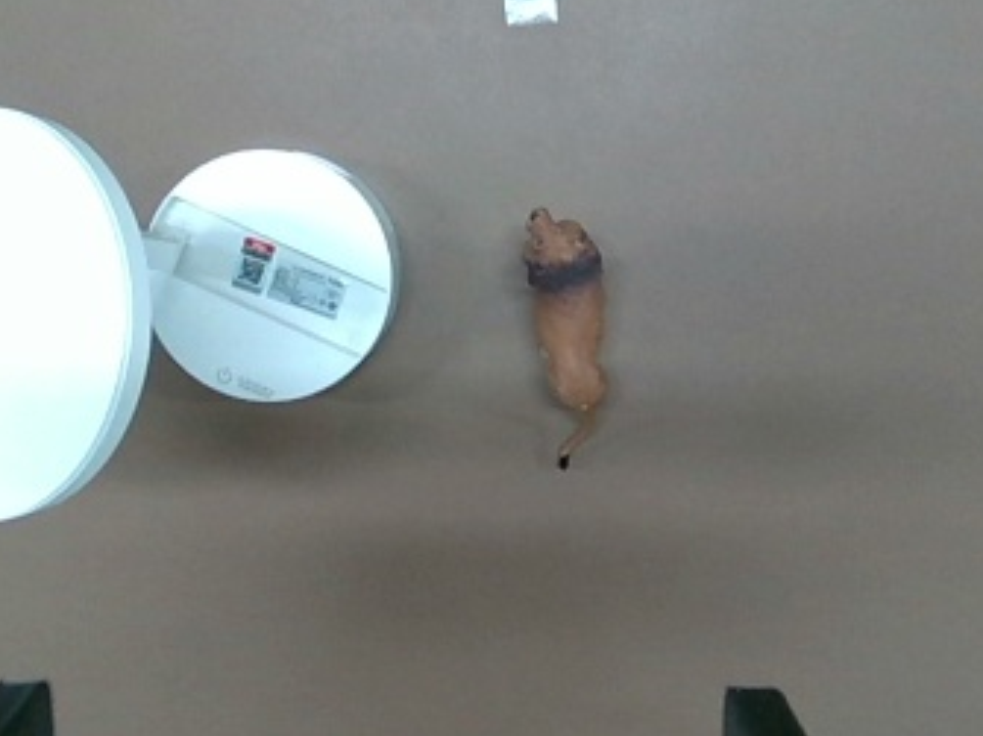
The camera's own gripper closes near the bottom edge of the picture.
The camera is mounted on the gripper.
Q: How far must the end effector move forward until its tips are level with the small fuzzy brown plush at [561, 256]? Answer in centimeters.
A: 31.8
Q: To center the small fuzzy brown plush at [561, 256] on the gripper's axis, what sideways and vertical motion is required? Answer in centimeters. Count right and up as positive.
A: (5.1, 4.5)
